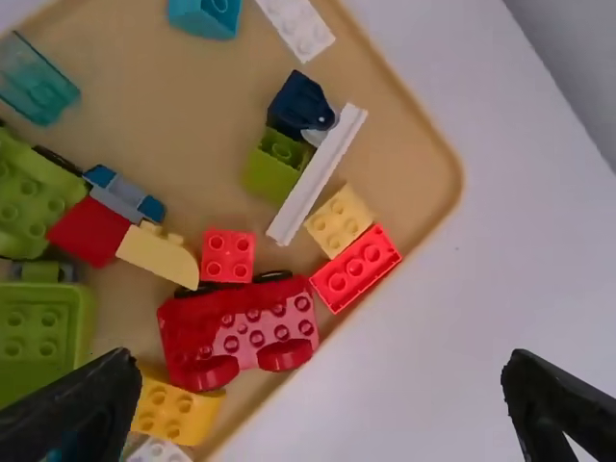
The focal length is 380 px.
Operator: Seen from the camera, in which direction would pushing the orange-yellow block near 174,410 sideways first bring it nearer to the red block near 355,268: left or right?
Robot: Right.
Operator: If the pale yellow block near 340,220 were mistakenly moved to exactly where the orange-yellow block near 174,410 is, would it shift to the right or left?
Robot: Left.
